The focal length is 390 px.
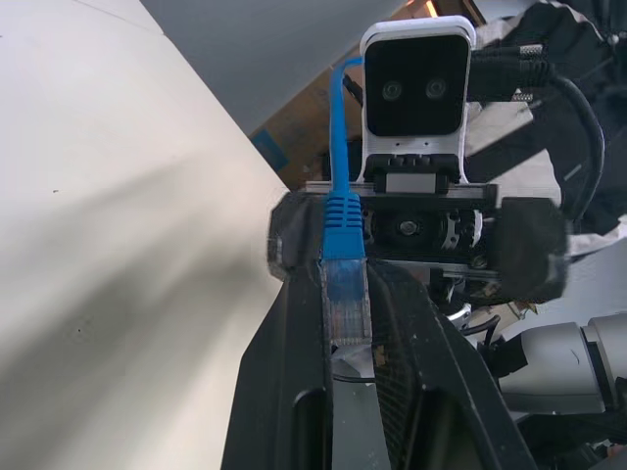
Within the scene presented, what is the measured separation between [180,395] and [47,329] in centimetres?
8.0

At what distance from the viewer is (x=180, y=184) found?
0.356 metres

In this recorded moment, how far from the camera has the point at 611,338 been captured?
0.934 ft

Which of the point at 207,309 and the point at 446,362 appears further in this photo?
the point at 207,309

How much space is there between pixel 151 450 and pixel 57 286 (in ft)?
0.313

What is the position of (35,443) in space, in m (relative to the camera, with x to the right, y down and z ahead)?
(-0.110, 0.082, 0.152)

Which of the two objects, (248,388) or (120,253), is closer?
(248,388)

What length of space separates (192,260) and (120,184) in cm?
7.7

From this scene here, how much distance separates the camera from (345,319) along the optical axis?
8.9 cm

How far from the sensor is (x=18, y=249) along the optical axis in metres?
0.189

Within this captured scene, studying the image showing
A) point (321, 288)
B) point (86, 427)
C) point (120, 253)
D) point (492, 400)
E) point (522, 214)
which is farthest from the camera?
point (120, 253)

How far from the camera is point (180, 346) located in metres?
0.243

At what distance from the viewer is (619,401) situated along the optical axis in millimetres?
273

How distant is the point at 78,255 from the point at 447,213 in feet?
0.647

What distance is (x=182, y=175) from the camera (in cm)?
36.7

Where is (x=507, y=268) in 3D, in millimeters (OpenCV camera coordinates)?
(65, 11, 128)

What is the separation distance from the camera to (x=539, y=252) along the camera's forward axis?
4.46 inches

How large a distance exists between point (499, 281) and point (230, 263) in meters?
0.257

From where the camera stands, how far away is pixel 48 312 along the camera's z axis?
0.605ft

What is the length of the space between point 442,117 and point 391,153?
0.026 meters

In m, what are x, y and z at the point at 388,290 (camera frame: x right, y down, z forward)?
(0.016, 0.011, 0.080)

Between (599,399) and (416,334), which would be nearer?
(416,334)

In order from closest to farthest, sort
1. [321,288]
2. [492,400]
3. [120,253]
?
[492,400], [321,288], [120,253]
